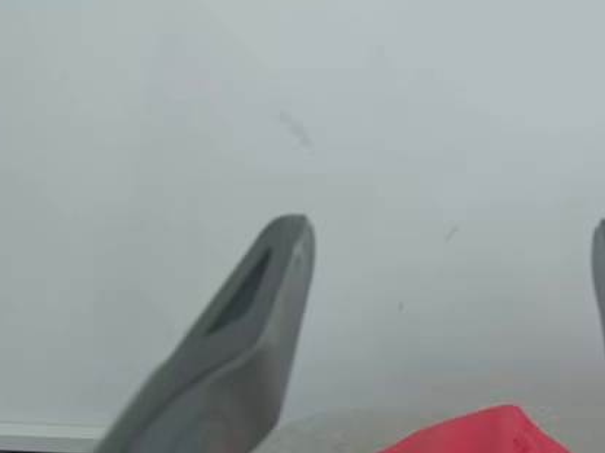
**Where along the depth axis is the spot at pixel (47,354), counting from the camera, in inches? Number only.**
28.5

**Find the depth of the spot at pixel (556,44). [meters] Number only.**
0.538

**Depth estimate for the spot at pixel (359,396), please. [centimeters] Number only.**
75.2

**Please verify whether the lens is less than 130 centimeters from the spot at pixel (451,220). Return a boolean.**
True

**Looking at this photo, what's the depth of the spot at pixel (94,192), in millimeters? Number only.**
628

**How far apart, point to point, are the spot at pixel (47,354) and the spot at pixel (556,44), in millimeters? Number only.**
534

